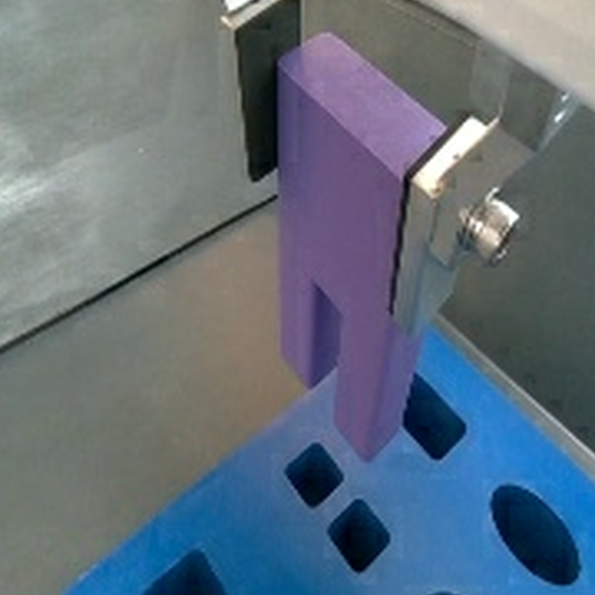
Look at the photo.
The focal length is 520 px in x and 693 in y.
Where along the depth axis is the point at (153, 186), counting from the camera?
0.431 m
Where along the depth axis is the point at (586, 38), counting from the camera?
0.065 m
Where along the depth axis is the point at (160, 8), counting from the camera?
0.454 m
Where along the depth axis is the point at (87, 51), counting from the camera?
0.419 m
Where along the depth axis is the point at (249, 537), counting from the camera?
0.239 m
